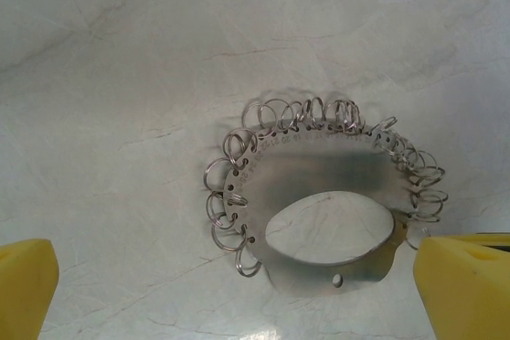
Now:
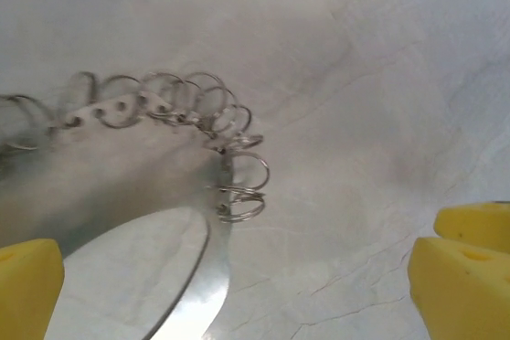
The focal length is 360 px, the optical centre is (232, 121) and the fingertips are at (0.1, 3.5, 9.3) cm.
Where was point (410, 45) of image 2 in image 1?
[500, 58]
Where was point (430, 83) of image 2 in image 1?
out of view
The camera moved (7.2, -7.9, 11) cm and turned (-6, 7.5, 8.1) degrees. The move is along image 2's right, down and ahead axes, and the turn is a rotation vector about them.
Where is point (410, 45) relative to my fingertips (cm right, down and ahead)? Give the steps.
In image 1: (500, 58)
Lens distortion: small
Corrected for the turn = (500, 58) rotated by (6, -7.5, -8.1) degrees = (426, -7)
Parallax in y = -7 − 45 = -52 px
Pixels from centre = -7 − 121 = -128 px
Depth = (focal length × move down − pixels from centre × move ahead) ÷ parallax = (360 × (-7.9) − (-128) × 11) ÷ (-52) = (-2844 − (-1408)) ÷ (-52) = -1436 ÷ (-52) = 27.6 cm
Right of the camera ≈ 13.9 cm
Down from the camera ≈ -5.9 cm
From the fingertips = (right, down, depth) − fingertips = (13.9, -5.9, 27.6) − (0.1, 3.5, 9.3) = (13.8, -9.4, 18.3) cm
Would closing now pinch that exact spot? no
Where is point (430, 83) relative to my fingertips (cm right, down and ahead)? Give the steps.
In image 1: out of view, so can't triangulate
Depth ≈ 28.1 cm
Right of the camera = (x − centre x) × depth ÷ focal length = (430 − 232) × 28.1 ÷ 360 = 15.5 cm
Down from the camera = (y − centre y) × depth ÷ focal length = (83 − 121) × 28.1 ÷ 360 = -3.0 cm
From the fingertips = (right, down, depth) − fingertips = (15.5, -3.0, 28.1) − (0.1, 3.5, 9.3) = (15.4, -6.5, 18.8) cm
Would closing now pinch that exact spot? no
